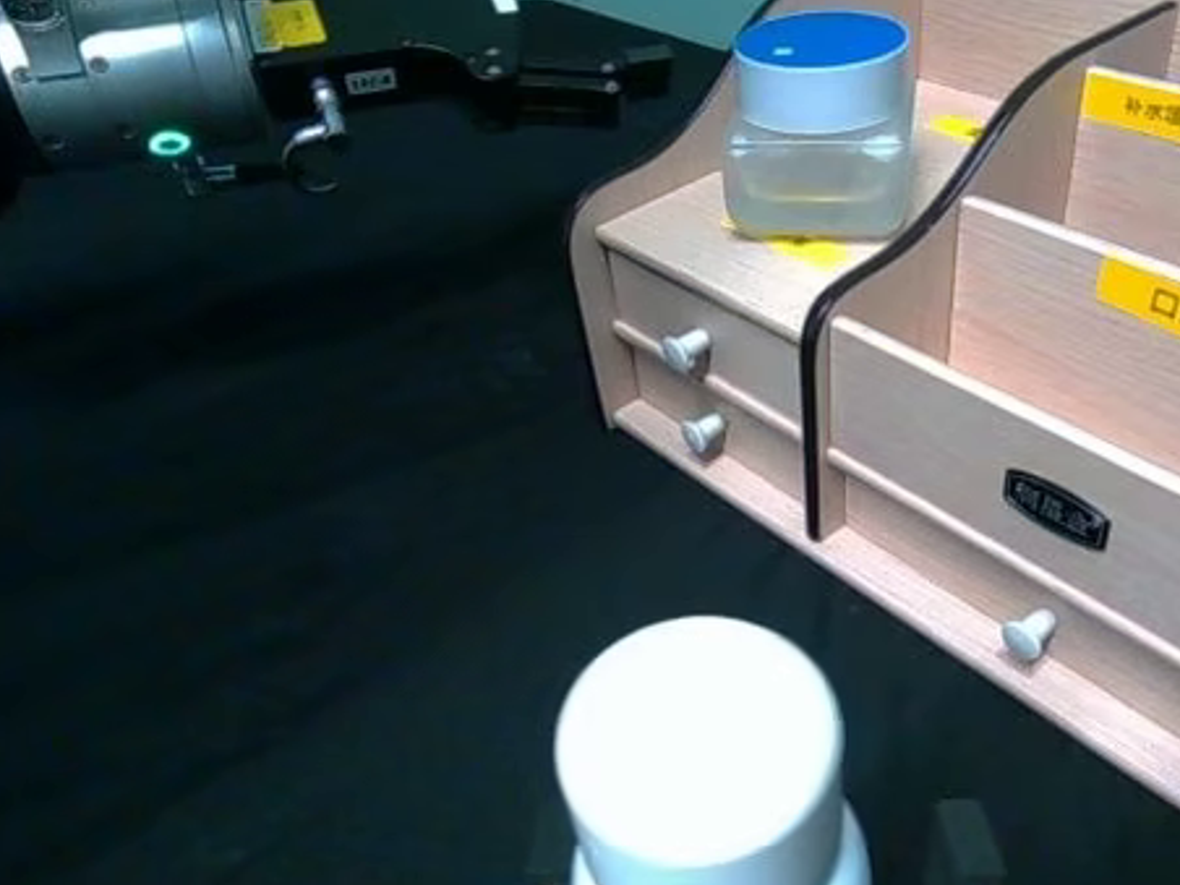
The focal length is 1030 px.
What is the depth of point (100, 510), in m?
0.397
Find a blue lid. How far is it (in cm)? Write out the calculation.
Location: (815, 40)
Edges: (737, 40), (907, 40)
Span in pixels = 907 - 737 = 170 px
Actual span: about 5.2 cm
Depth = focal length * actual span / span in pixels = 1030 * 5.2 / 170 = 31.5 cm
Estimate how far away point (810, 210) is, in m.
0.324
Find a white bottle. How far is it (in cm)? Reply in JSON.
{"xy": [724, 870], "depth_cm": 11.9}
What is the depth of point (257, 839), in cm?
28.5
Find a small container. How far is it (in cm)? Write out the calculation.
Location: (821, 126)
Edges: (814, 233), (825, 12)
Span in pixels = sqrt((825 - 814)^2 + (233 - 12)^2) = 221 px
Actual span: about 7.0 cm
Depth = focal length * actual span / span in pixels = 1030 * 7.0 / 221 = 32.6 cm
